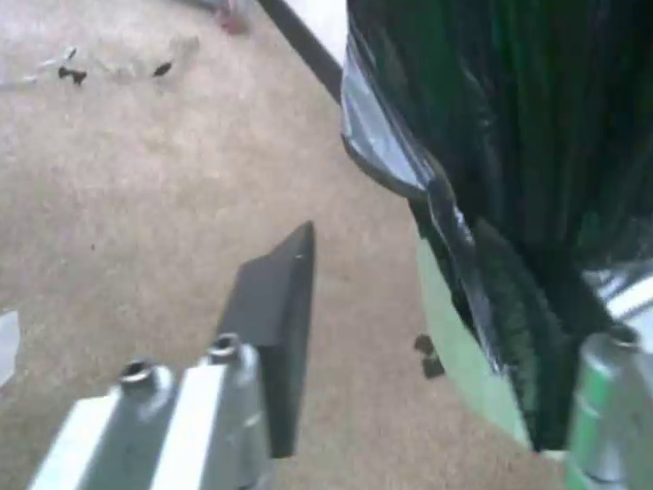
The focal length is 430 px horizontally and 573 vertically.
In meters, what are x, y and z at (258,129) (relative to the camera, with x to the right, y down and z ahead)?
(-0.118, -0.152, 0.770)

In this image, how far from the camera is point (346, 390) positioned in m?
0.503

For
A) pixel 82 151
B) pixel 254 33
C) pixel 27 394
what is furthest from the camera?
pixel 254 33

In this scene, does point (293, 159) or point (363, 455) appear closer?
point (363, 455)

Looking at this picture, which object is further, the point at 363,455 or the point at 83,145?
the point at 83,145

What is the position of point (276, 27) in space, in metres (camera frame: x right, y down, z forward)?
(-0.114, -0.383, 1.025)

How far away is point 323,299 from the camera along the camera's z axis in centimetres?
57.4

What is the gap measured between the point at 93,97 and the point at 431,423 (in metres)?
0.626

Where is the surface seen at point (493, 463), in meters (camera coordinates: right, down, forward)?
(0.196, 0.192, 0.486)

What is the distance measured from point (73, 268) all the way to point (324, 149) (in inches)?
16.79

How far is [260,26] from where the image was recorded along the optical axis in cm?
101.0

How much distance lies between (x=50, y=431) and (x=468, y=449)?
42.8 centimetres

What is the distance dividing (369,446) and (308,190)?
337 millimetres

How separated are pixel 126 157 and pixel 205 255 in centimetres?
18.3

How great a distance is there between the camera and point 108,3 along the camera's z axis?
35.30 inches

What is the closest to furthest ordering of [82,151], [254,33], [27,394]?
[27,394], [82,151], [254,33]

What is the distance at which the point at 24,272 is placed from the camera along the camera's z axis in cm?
49.6

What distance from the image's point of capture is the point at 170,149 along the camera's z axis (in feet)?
2.225

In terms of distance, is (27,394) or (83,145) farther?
(83,145)

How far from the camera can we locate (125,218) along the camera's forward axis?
1.882 feet

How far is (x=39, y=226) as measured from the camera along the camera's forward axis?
536mm

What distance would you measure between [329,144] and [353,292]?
284 millimetres

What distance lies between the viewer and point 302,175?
0.727 meters
